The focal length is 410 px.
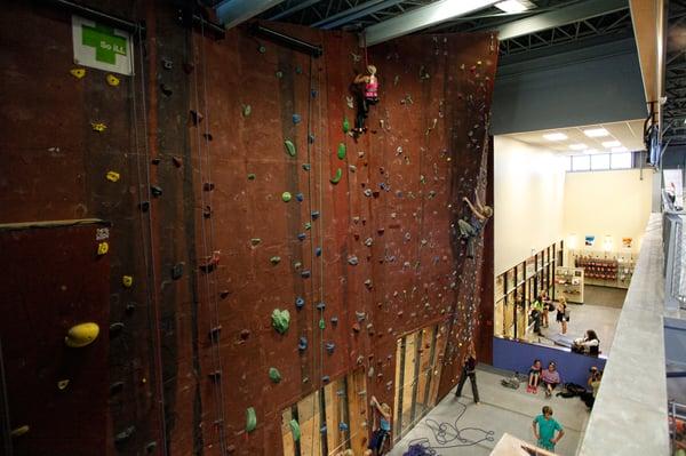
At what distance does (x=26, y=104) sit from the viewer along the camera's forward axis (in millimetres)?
2344

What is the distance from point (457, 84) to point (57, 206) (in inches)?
215

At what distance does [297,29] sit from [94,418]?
3.67m

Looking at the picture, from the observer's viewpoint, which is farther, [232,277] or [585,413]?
[585,413]

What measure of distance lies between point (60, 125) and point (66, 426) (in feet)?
5.74

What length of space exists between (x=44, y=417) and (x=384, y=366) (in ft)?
13.2

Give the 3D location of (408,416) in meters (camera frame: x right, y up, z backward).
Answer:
(1.07, -3.06, -6.60)

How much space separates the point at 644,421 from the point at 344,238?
11.4 feet

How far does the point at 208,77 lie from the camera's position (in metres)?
3.29

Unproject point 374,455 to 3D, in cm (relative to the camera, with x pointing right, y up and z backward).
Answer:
(41, -294, -527)

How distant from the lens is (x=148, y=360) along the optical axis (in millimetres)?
2947

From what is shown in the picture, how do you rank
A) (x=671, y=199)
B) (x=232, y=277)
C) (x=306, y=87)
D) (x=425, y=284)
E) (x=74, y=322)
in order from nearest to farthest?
(x=74, y=322) → (x=232, y=277) → (x=306, y=87) → (x=425, y=284) → (x=671, y=199)

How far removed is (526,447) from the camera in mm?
3721

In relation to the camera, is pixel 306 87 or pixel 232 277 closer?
pixel 232 277

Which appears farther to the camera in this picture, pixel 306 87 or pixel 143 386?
pixel 306 87

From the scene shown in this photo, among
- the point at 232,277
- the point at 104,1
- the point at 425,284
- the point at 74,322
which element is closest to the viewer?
the point at 74,322

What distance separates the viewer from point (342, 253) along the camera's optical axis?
183 inches

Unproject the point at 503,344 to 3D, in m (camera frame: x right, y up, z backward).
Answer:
(3.37, -2.45, -8.55)

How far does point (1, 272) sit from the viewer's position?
74.6 inches

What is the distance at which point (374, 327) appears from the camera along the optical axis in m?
5.24

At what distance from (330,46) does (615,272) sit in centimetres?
1548

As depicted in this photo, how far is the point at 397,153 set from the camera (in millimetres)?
5398

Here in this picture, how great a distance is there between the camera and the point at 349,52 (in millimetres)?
4582
